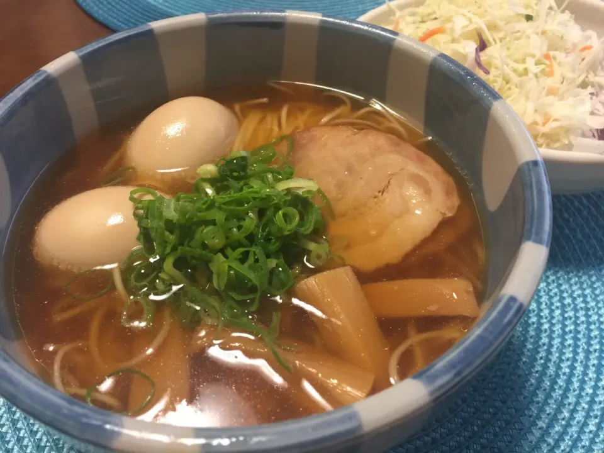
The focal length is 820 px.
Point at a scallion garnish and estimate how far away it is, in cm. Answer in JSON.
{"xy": [229, 241], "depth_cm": 29.5}
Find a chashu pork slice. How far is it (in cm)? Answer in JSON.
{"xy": [374, 191], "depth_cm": 33.8}
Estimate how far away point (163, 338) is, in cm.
29.7
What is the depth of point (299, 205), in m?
0.313
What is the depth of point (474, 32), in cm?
44.5
